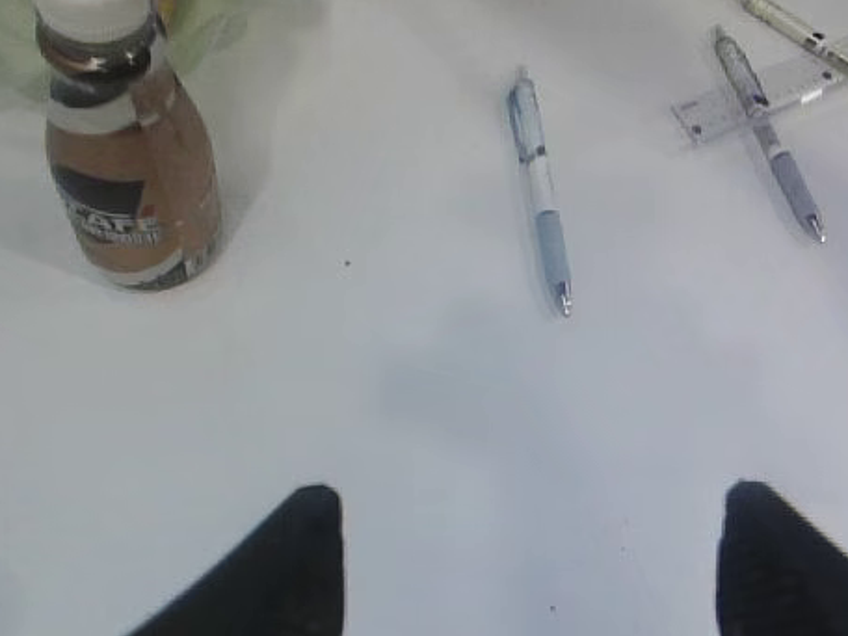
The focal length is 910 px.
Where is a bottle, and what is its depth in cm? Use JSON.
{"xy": [129, 142], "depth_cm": 31.2}
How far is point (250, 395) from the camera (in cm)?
38.8
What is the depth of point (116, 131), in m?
0.306
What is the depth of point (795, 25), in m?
0.552
